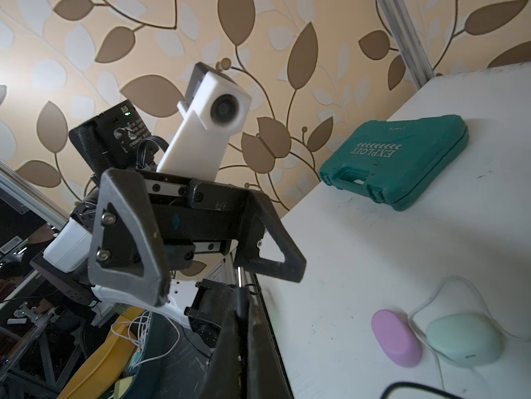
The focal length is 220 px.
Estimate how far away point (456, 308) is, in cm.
27.1
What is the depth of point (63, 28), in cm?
50.5
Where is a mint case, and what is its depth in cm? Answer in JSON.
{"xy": [464, 340], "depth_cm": 23.8}
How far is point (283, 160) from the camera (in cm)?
68.0
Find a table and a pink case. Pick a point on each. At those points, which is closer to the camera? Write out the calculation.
Table: at (398, 242), depth ≈ 37.4 cm
Pink case: at (396, 341), depth ≈ 27.3 cm
Depths: 27.3 < 37.4
Answer: pink case
